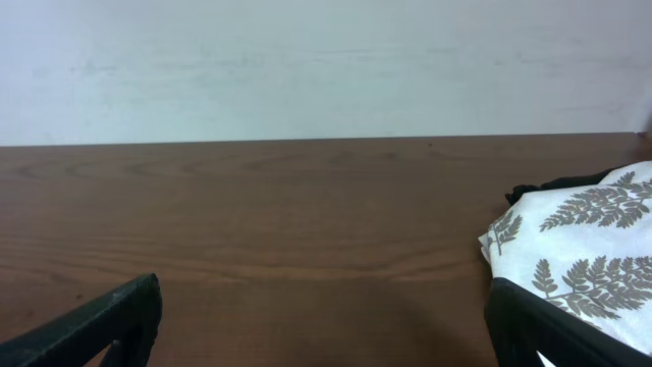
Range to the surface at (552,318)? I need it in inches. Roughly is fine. Along the camera's viewing axis, the surface at (552,318) is 3 inches out.
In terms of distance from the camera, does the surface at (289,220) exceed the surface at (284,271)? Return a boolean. True
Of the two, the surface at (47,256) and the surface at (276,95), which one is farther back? Checking the surface at (47,256) against the surface at (276,95), the farther from the camera turns out to be the surface at (276,95).
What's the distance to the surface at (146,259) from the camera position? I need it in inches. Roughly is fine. Measured from the camera, the surface at (146,259) is 14 inches away.
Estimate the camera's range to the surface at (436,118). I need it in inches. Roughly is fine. Seen from the camera, the surface at (436,118) lies at a depth of 23 inches.
